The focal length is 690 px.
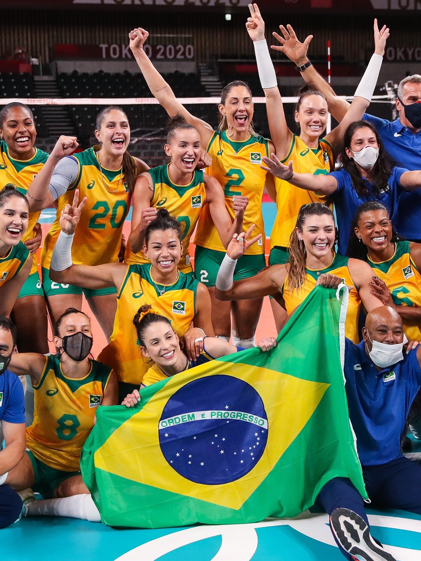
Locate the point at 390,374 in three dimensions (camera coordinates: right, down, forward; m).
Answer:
(1.09, 0.57, 4.18)

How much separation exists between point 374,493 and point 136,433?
1.47 metres

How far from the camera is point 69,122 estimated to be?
22313 mm

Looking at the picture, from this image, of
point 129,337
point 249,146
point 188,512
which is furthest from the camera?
point 249,146

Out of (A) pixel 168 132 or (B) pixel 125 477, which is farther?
(A) pixel 168 132

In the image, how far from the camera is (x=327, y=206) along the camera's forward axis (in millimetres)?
4882

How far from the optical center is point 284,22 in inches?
1048

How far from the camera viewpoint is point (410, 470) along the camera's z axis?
410cm

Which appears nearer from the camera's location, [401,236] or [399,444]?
[399,444]

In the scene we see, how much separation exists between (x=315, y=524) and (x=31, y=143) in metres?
3.49

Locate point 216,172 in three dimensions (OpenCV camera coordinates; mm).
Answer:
(46, -887, 5637)

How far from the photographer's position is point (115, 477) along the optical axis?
4.09 metres

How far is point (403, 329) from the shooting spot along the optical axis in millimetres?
4622

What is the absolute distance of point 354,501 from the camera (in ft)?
11.9

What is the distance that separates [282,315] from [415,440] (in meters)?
1.39

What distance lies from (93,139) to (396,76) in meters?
12.5

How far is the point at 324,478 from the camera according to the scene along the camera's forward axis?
3.94 m

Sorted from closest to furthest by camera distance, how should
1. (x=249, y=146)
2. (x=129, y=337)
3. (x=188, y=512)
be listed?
(x=188, y=512)
(x=129, y=337)
(x=249, y=146)

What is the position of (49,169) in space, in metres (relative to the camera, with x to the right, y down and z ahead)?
(-1.13, -0.78, 4.78)

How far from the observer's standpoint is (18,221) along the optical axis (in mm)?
4497

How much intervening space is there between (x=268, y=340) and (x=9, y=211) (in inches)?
74.2

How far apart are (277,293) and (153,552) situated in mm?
2205
